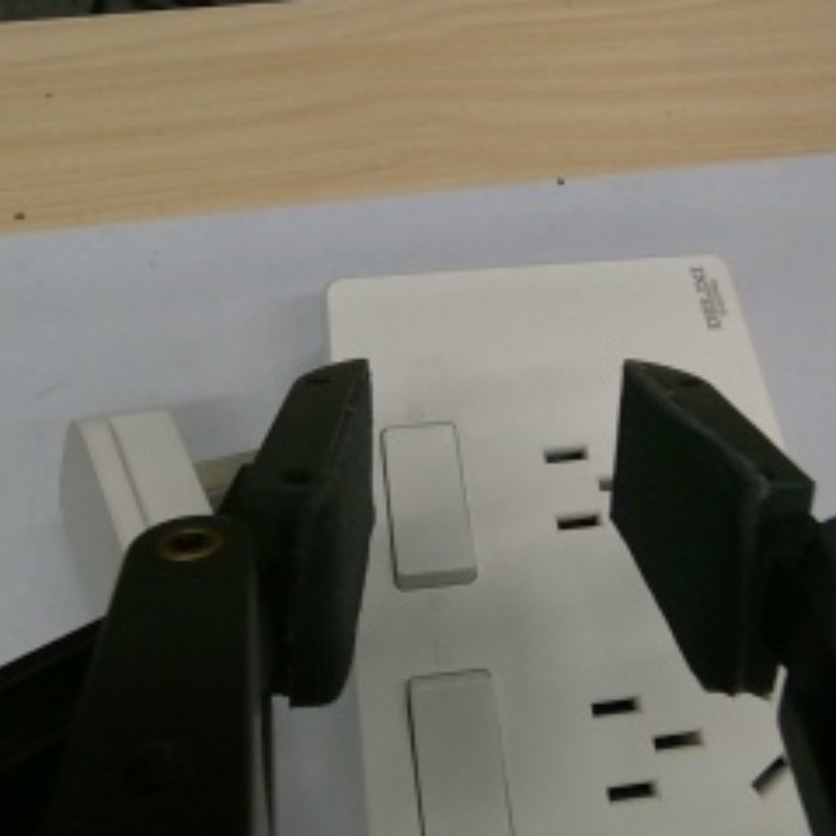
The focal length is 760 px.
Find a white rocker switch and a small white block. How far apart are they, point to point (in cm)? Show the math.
White rocker switch: at (430, 506), depth ≈ 13.3 cm
Small white block: at (127, 478), depth ≈ 12.1 cm
Difference across the image ≈ 4.9 cm
Depth difference = 13.3 − 12.1 = 1.2 cm
Straight-line distance = √(difference across the image² + depth difference²) = √(4.9² + 1.2²) = 5.0 cm
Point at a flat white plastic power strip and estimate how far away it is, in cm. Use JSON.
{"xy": [545, 576], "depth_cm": 13.0}
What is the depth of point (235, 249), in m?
0.181
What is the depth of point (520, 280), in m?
0.154
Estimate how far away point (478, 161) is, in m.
0.224
